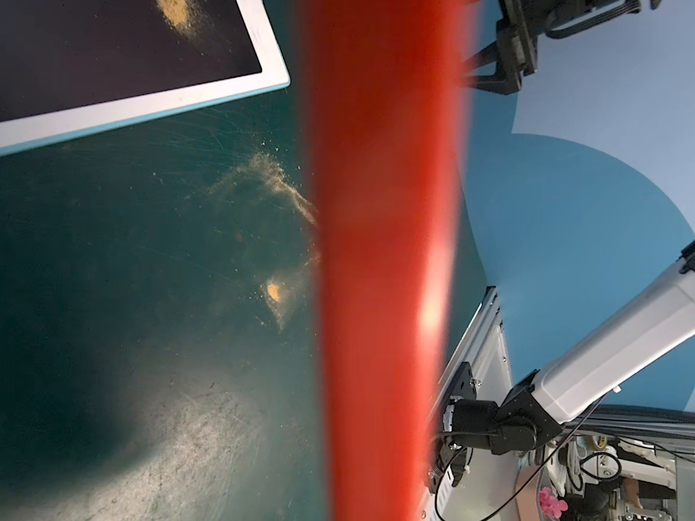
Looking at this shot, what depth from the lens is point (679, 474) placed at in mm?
623

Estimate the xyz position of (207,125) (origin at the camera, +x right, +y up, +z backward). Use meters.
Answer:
(-0.090, 0.080, -0.277)

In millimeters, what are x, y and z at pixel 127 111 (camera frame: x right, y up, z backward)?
(-119, 74, -237)

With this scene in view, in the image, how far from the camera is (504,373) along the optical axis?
2.430 ft

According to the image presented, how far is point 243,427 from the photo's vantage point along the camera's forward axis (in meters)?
0.272

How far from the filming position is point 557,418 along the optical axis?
0.432 m

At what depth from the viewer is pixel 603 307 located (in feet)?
2.170

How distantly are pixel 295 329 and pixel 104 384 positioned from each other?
0.139 metres

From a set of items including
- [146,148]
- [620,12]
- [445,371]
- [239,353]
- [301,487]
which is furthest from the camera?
[445,371]

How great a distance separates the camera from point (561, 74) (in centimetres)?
56.9

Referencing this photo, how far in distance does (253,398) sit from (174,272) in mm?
99

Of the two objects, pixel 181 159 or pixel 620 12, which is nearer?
pixel 181 159

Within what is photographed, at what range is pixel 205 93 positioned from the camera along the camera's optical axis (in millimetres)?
278

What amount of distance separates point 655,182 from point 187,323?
2.099 ft

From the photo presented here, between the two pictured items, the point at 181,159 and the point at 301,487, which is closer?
the point at 181,159

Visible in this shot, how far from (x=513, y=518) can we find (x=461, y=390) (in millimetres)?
373

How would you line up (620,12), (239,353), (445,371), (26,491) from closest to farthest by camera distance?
(26,491) < (239,353) < (620,12) < (445,371)

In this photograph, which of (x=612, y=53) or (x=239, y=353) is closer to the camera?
(x=239, y=353)

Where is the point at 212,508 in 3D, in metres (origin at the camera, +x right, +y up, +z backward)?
(-0.087, -0.151, -0.246)

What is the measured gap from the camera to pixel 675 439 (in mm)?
660

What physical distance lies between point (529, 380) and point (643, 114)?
37.4 centimetres

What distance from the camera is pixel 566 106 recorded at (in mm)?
579
